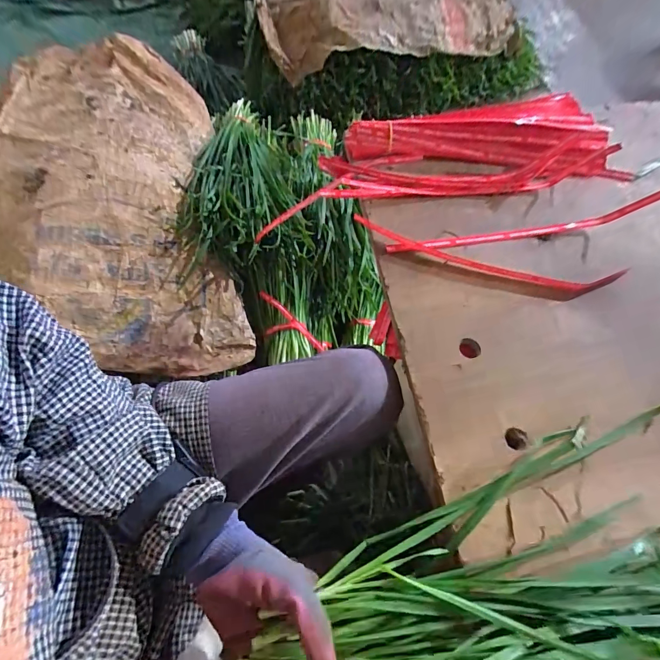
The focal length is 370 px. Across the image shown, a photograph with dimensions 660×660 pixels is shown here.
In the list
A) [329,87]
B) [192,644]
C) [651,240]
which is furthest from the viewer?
[329,87]

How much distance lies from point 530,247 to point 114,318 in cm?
60.0

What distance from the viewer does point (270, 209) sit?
66.8cm

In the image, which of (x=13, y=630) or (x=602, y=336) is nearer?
(x=13, y=630)

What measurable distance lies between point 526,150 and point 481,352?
309 mm

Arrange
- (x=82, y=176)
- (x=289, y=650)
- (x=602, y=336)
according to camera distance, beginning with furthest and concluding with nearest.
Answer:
(x=82, y=176)
(x=602, y=336)
(x=289, y=650)

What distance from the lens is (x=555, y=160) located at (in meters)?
0.52

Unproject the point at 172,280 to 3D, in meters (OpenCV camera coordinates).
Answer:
(-0.276, -0.083, 0.629)

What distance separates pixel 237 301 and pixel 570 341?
51.6 centimetres

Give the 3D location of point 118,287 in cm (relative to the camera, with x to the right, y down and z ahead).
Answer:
(-35.1, -6.8, 59.2)

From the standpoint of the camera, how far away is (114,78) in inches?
28.31

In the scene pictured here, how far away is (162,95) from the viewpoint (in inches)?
30.44

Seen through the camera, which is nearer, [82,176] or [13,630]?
[13,630]

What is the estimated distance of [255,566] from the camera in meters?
0.26

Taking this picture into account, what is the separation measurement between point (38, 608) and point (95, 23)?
1495mm

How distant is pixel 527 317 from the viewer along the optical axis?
0.41 meters

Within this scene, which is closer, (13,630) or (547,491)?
(13,630)

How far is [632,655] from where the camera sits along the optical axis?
0.27m

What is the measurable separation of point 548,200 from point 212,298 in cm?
52.1

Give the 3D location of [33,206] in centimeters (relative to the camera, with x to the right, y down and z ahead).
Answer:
(-49.0, -20.0, 58.9)

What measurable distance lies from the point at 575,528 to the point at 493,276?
25.9cm

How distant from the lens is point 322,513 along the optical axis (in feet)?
2.15

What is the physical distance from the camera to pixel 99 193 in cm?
61.8
